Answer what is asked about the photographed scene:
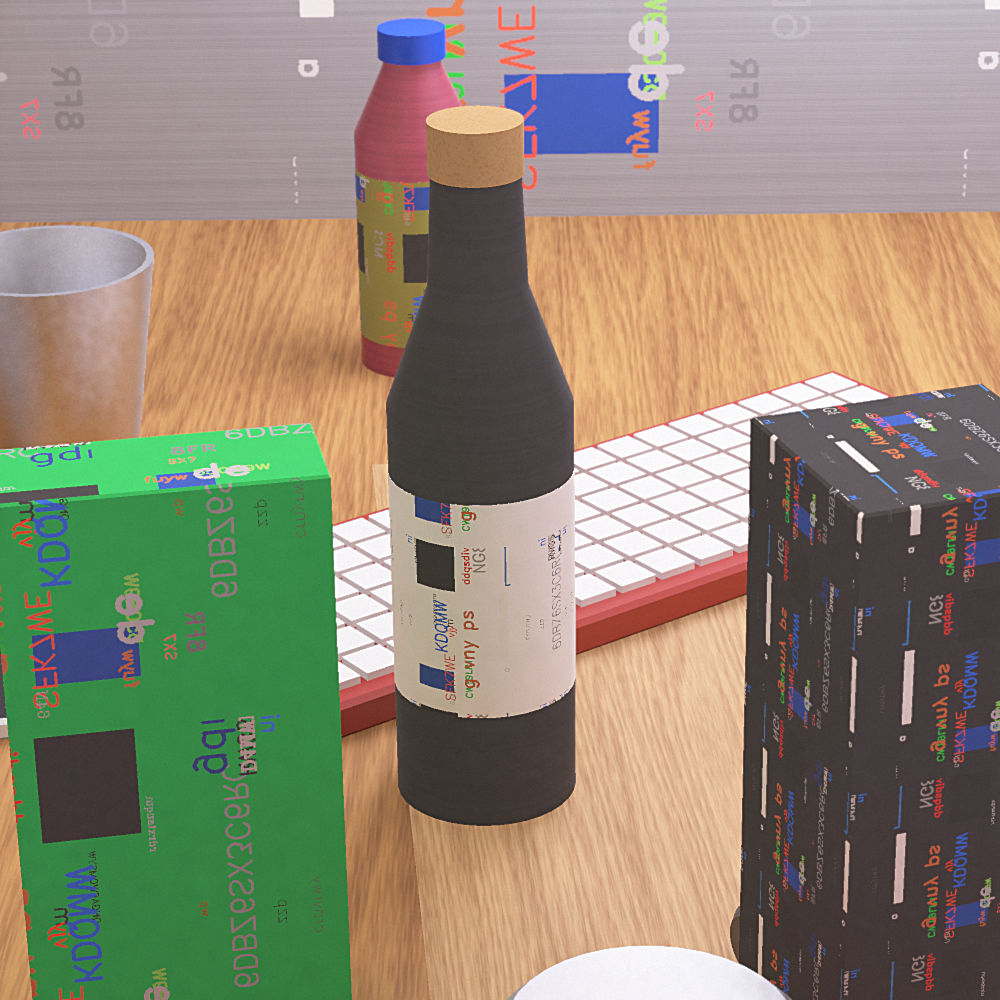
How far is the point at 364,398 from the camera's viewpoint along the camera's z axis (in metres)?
1.328

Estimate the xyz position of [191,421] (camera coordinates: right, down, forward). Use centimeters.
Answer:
(-13.5, -3.4, 130.6)

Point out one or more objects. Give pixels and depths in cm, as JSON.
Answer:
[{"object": "cup", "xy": [72, 335], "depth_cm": 118.2}]

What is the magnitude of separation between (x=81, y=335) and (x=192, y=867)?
391 millimetres

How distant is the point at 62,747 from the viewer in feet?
2.681

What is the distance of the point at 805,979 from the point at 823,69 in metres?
0.817

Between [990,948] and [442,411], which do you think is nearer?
[990,948]

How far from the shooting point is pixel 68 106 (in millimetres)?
1535

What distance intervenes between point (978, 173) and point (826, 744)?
33.19 inches

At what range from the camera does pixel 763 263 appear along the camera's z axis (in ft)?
4.872

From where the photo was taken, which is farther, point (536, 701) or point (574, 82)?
point (574, 82)

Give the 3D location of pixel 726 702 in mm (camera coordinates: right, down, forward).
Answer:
(80, 72, 1059)

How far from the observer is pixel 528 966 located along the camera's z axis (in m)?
0.904

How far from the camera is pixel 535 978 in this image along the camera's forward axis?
27.50 inches

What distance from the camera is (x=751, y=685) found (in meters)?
0.795

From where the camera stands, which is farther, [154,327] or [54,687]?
[154,327]

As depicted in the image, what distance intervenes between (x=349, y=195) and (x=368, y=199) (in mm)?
232

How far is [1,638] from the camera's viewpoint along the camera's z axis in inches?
31.53
